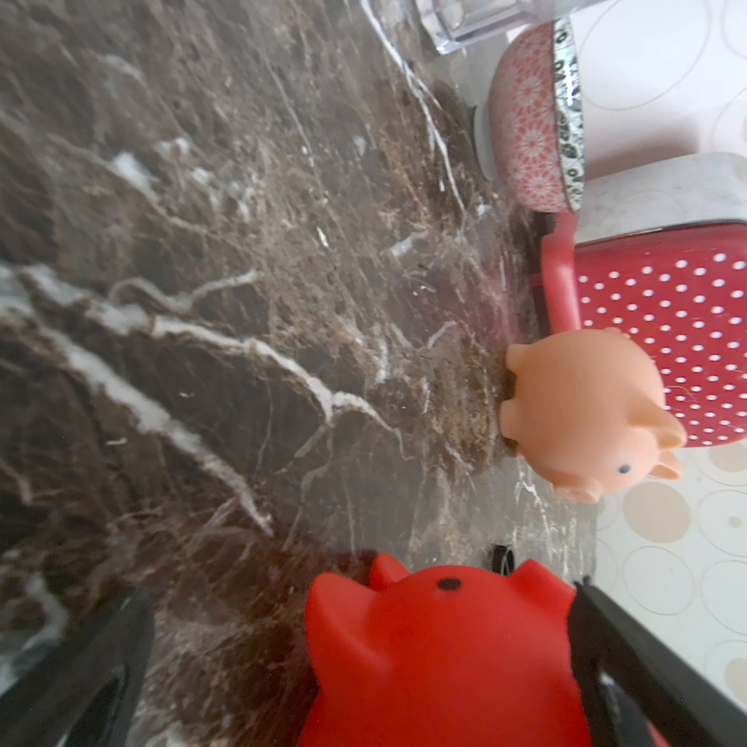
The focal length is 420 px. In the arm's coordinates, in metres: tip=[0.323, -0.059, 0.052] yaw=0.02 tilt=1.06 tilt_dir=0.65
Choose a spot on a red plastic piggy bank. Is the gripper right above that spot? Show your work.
Red plastic piggy bank: at (440, 652)
Where the gripper would land: (233, 567)
Gap right in the image ≈ 0.029 m
Gap up in the image ≈ -0.020 m
Image right, in the arm's axes = (cos(yaw), sin(yaw)) = (cos(0.02), sin(0.02)) = (1.000, 0.020)
Image up, in the arm's axes = (-sin(yaw), cos(yaw)) = (-0.020, 1.000)
Move = gap right × image right + gap up × image up = 0.029 × (1.000, 0.020) + (-0.020) × (-0.020, 1.000) = (0.029, -0.019) m
Goal = tip + move = (0.323, -0.059) + (0.029, -0.019) = (0.352, -0.078) m
Distance to move = √(0.029² + (-0.019)²) = 0.035 m
Lined up (within 0.02 m)? 0.035 ≥ 0.02, so no
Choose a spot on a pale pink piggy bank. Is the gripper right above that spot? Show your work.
Pale pink piggy bank: at (589, 424)
Where the gripper would land: (233, 567)
Gap right in the image ≈ 0.237 m
Gap up in the image ≈ 0.031 m
Image right, in the arm's axes = (cos(yaw), sin(yaw)) = (cos(0.02), sin(0.02)) = (1.000, 0.020)
Image up, in the arm's axes = (-sin(yaw), cos(yaw)) = (-0.020, 1.000)
Move = gap right × image right + gap up × image up = 0.237 × (1.000, 0.020) + 0.031 × (-0.020, 1.000) = (0.236, 0.036) m
Goal = tip + move = (0.323, -0.059) + (0.236, 0.036) = (0.559, -0.023) m
Distance to move = √(0.236² + 0.036²) = 0.239 m
Lined up (within 0.02 m)? 0.239 ≥ 0.02, so no
